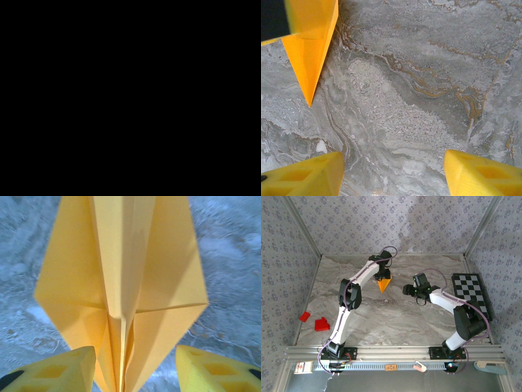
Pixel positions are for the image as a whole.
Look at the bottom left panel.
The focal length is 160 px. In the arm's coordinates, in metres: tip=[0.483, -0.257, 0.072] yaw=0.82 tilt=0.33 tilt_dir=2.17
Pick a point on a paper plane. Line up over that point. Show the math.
Paper plane: at (123, 277)
Spot straight below the gripper: (132, 340)
Offset right in the picture ≈ -0.006 m
Offset up in the picture ≈ 0.043 m
Picture right, in the arm's axes = (cos(yaw), sin(yaw)) = (cos(0.82), sin(0.82)) = (0.682, 0.731)
Picture up, in the arm's axes = (-sin(yaw), cos(yaw)) = (-0.731, 0.682)
Move = offset right × picture right + offset up × picture up = -0.006 × (0.682, 0.731) + 0.043 × (-0.731, 0.682) = (-0.036, 0.025) m
New position = tip + move = (0.483, -0.257) + (-0.036, 0.025) = (0.447, -0.232) m
Distance to move = √((-0.036)² + 0.025²) = 0.044 m
Already lined up (within 0.02 m)? 0.044 ≥ 0.02, so no
